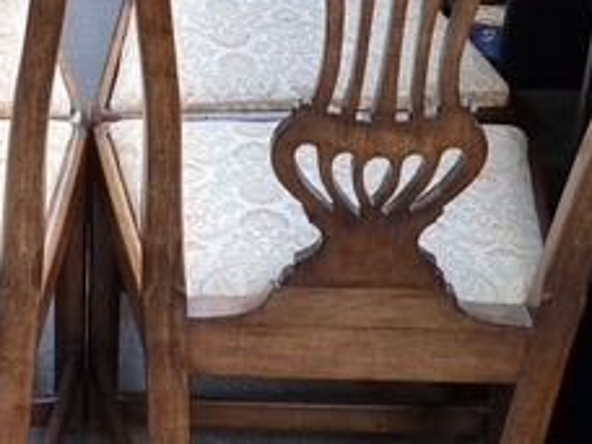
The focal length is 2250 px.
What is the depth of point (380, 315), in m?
2.120
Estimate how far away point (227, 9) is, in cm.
266.9
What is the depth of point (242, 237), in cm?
220.2
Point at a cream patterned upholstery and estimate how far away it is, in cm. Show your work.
Position in the image: (279, 229)
Opposite edges: (128, 193), (538, 240)
Size in pixels = √((538 − 128)² + (240 − 193)²) = 413 px
Physical size ≈ 40.7 cm
Distance = focal length × physical size ÷ size in pixels = 2250 × 40.7 ÷ 413 = 221.7 cm
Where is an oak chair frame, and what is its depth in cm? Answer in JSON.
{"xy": [372, 219], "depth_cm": 206.2}
